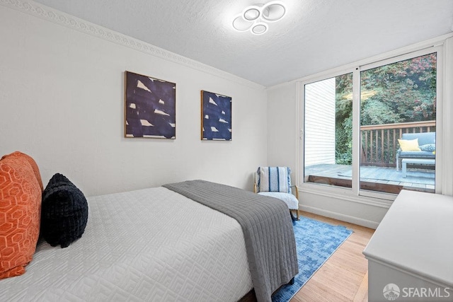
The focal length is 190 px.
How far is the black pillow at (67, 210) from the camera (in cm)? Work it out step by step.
Endpoints: (65, 175), (61, 247)
Real size ≈ 36.6 cm
Size in the image = √((65 − 61)² + (247 − 175)²) = 72 px
Depth = focal length × real size ÷ size in the image = 190 × 36.6 ÷ 72 = 96.6 cm
